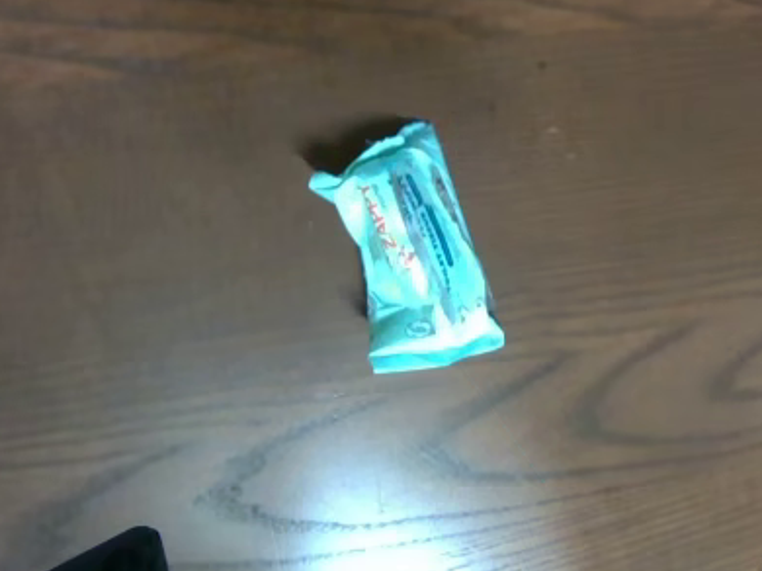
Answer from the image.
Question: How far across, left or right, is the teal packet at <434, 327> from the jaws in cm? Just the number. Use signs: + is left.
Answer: 1.4

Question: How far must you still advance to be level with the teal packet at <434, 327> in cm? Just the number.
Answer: 21.4

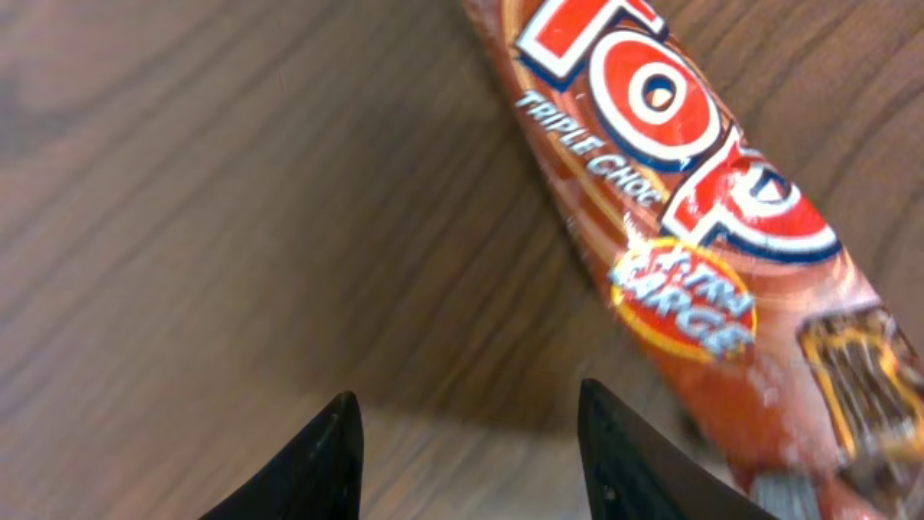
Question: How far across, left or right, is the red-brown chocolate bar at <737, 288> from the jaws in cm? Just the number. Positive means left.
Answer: -5.7

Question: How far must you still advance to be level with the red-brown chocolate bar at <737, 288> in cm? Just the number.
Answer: 1.2

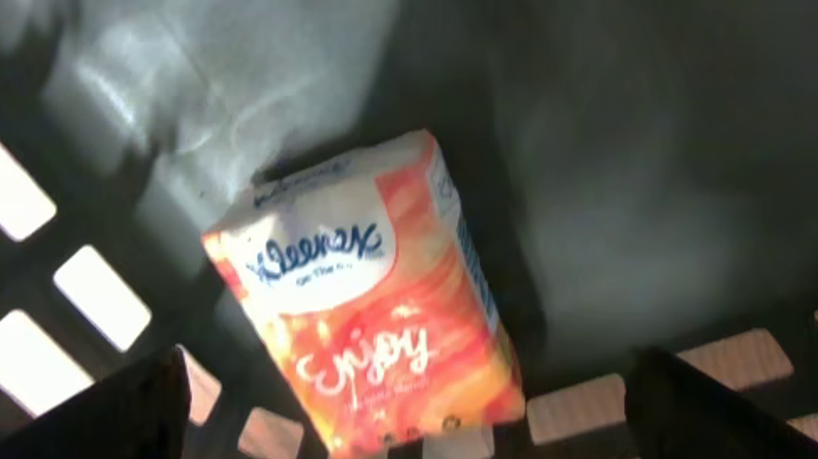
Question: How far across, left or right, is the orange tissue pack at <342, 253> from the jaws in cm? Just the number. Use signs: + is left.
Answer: 1.2

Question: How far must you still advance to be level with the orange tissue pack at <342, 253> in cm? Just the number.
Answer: 2.4

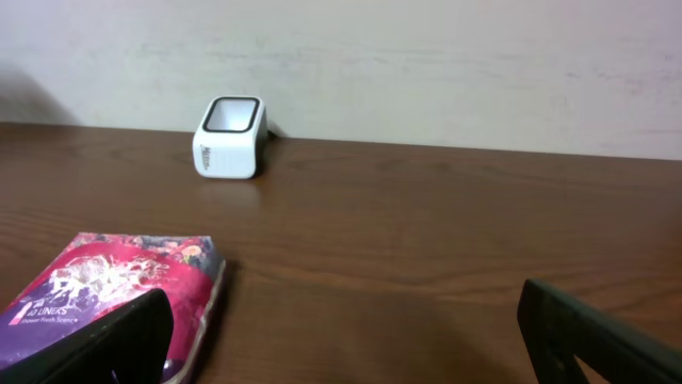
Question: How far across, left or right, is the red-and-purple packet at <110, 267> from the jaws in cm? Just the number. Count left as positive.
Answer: 17.0

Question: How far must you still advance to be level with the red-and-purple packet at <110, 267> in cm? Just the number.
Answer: 13.5

